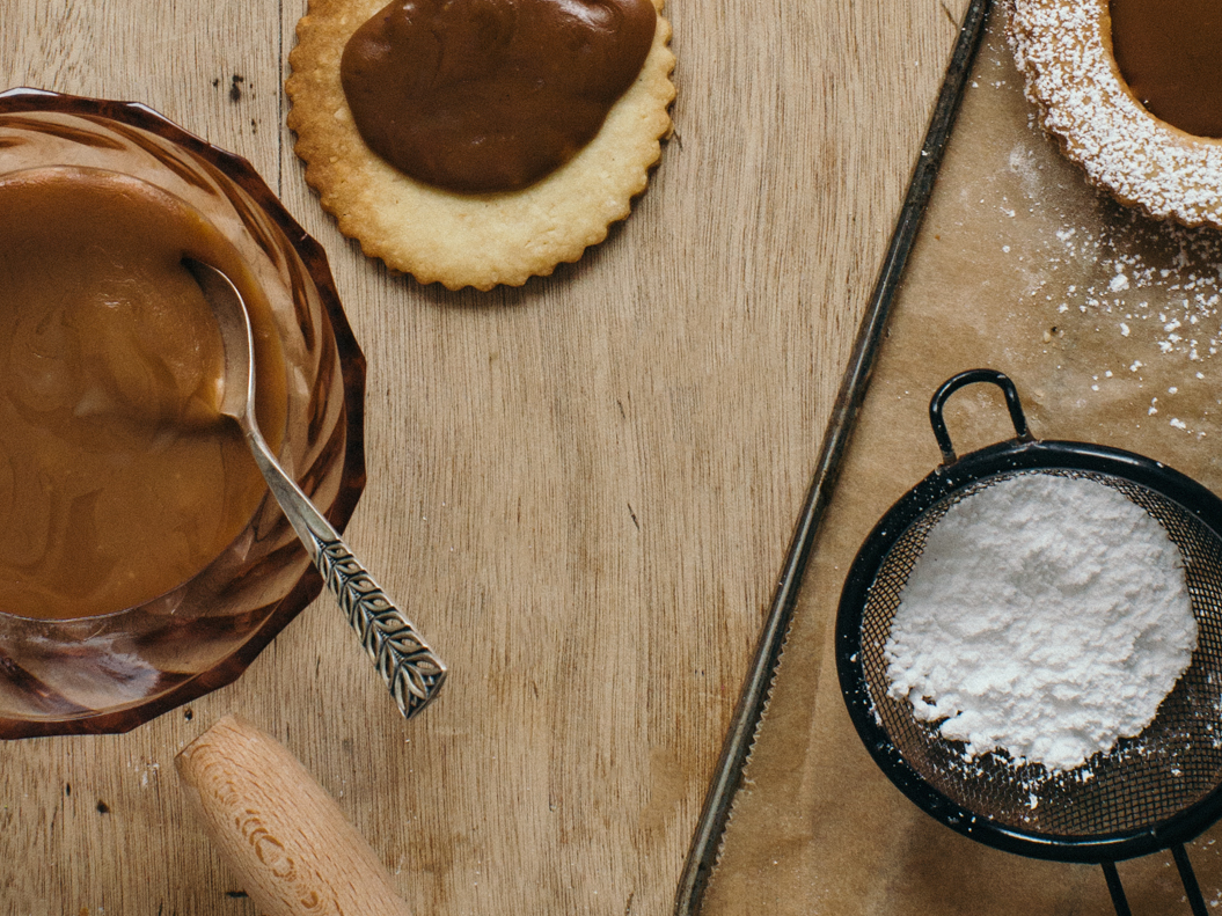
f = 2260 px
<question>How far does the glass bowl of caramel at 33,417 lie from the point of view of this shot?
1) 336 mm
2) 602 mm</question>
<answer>1</answer>
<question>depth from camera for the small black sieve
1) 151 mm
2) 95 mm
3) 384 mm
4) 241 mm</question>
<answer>3</answer>
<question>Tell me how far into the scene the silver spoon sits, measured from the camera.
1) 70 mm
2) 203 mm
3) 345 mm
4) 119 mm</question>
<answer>3</answer>
